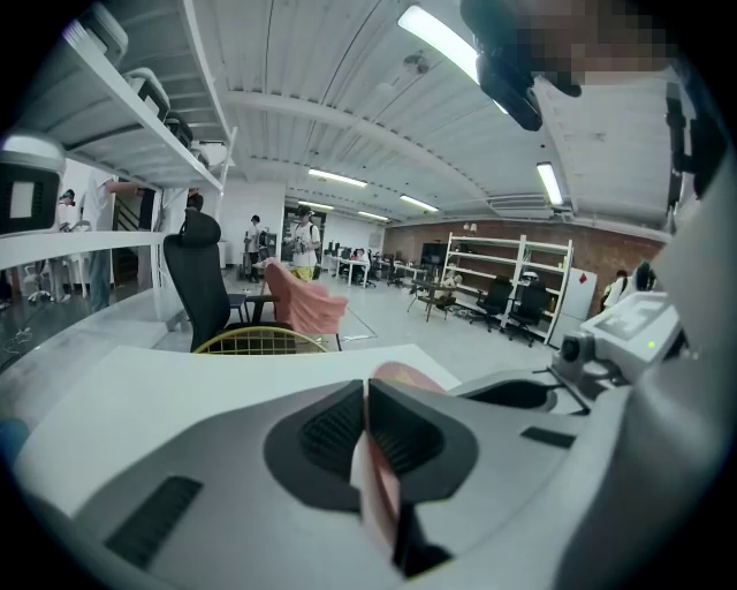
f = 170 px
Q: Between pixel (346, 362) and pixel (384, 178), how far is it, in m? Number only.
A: 4.54
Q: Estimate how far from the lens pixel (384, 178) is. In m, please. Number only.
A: 3.74
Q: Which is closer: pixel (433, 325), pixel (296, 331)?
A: pixel (296, 331)
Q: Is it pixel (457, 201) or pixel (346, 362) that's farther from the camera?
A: pixel (457, 201)
